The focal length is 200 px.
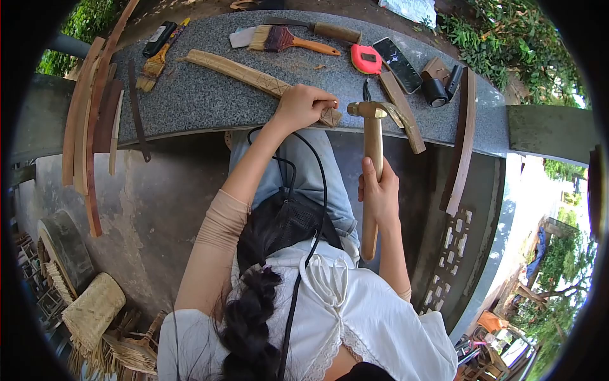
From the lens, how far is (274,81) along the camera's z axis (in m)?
0.318

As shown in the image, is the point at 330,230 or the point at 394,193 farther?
the point at 330,230

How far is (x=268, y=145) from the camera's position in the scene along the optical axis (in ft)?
0.966

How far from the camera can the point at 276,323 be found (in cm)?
17.0

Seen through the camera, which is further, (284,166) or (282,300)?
(284,166)

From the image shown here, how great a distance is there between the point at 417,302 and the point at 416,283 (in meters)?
0.170

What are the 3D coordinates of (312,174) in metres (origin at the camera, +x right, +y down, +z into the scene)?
(0.010, -0.042, 0.432)

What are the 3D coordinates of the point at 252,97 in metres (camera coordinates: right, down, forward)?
(-0.106, -0.186, 0.333)

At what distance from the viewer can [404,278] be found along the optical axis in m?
0.321

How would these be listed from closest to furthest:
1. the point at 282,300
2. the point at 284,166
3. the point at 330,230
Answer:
the point at 282,300 → the point at 330,230 → the point at 284,166

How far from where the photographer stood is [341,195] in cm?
44.6

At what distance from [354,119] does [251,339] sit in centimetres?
40.1

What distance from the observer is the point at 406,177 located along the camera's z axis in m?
1.087

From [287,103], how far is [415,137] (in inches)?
11.51

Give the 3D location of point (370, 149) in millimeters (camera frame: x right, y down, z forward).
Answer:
(100, -69, 290)

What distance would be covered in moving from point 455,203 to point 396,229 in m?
0.275

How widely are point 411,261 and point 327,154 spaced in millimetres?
1240

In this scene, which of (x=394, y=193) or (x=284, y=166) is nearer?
(x=394, y=193)

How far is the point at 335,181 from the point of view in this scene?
0.448 metres

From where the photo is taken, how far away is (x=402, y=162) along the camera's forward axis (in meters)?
1.054

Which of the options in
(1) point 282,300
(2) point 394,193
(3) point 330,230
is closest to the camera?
(1) point 282,300

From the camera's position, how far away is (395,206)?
0.304 metres

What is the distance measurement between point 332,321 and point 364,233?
21.7 centimetres
